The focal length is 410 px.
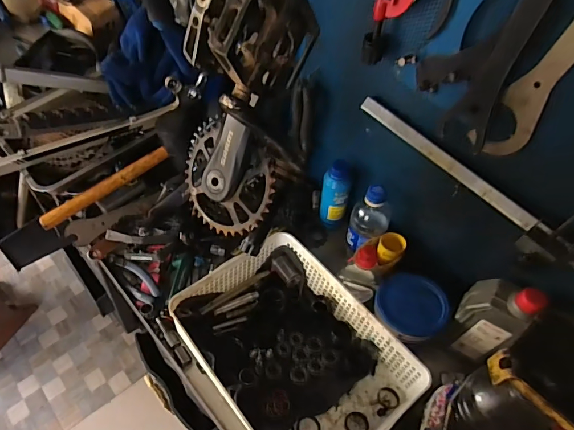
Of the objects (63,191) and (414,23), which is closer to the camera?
(414,23)

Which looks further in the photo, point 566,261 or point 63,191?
point 63,191

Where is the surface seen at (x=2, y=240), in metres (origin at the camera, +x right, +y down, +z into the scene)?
(-0.662, 0.059, 0.884)

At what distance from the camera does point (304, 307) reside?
68.3cm

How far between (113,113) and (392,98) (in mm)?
505

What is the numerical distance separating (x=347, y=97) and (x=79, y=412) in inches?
52.55

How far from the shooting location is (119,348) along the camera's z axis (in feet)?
4.75

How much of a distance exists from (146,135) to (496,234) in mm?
621

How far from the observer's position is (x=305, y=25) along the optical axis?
0.39 m

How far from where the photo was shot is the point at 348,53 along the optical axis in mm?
631

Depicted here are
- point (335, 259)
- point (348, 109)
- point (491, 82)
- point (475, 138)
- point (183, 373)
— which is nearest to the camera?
point (491, 82)

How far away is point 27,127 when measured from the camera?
66.3 centimetres

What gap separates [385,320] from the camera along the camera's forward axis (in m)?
0.61

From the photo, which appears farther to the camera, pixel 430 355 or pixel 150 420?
pixel 150 420

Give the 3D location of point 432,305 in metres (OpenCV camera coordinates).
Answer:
(0.211, 0.137, 0.621)

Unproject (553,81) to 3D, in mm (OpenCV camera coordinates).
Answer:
(261, -128, 461)

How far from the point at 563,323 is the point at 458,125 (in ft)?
0.88

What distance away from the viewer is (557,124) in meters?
0.56

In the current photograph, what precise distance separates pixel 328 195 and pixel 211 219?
263 mm

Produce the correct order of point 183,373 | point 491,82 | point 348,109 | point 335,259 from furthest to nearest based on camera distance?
point 335,259 → point 348,109 → point 183,373 → point 491,82

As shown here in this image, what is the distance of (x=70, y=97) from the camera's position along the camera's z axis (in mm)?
812

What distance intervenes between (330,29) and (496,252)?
0.40 m

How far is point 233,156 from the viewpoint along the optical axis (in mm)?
479
